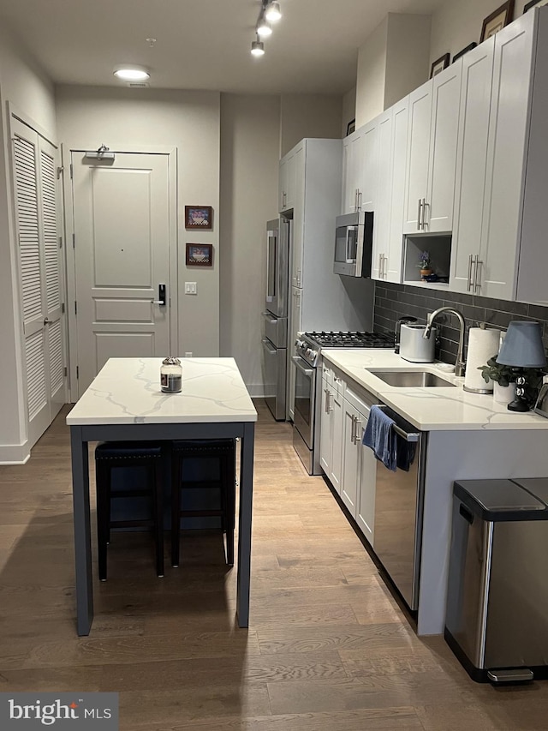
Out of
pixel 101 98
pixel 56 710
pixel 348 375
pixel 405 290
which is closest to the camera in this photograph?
pixel 56 710

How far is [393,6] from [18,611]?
3827 mm

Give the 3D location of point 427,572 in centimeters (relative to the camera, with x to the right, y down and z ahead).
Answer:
(61, 81, 263)

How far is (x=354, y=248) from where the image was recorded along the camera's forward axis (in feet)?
14.3

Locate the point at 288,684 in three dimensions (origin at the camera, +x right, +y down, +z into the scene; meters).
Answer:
(0.05, 1.12, 2.35)

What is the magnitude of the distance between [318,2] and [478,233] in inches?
80.3

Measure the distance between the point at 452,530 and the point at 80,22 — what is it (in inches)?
153

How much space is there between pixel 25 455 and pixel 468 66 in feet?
12.2

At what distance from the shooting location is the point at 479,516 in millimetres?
2357

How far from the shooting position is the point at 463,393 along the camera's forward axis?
120 inches

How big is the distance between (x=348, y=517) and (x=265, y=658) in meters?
1.43

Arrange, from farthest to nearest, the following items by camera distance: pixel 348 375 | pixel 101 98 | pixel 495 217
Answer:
pixel 101 98 → pixel 348 375 → pixel 495 217

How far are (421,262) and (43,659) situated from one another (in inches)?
105

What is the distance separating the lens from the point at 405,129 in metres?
3.64

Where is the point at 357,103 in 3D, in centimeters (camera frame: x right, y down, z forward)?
(61, -191, 487)

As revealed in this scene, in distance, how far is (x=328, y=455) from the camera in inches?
166

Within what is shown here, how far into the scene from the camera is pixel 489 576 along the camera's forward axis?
92.1 inches

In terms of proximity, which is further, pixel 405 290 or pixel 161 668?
pixel 405 290

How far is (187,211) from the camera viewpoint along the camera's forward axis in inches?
246

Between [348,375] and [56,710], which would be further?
[348,375]

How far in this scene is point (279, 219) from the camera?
5.60 metres

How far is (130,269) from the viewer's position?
6.26 meters

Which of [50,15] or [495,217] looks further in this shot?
[50,15]
